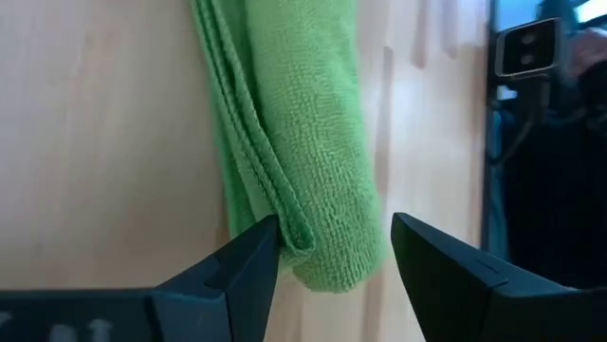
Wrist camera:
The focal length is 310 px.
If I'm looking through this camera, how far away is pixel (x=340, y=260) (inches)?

About 4.5 inches.

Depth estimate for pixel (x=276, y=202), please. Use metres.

About 0.112 metres.

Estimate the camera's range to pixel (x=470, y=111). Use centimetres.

Depth: 27.0 centimetres.

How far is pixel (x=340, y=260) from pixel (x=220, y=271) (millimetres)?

It's about 58 millimetres.

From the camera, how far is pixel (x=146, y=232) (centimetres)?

10.8 centimetres from the camera.

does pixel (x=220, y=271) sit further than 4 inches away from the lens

no

